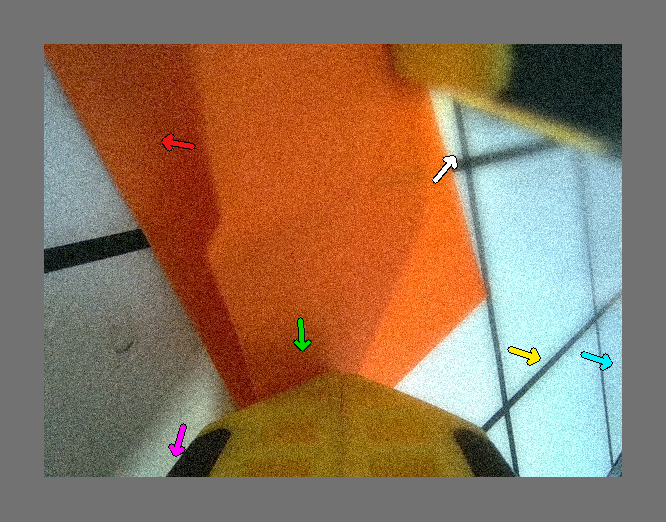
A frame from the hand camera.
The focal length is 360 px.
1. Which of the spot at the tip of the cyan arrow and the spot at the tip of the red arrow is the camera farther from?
The spot at the tip of the cyan arrow
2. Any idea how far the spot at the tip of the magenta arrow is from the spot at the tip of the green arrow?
35 millimeters
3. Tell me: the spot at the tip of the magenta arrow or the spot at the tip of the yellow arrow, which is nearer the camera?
The spot at the tip of the magenta arrow
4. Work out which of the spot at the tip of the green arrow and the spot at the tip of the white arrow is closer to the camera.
The spot at the tip of the green arrow
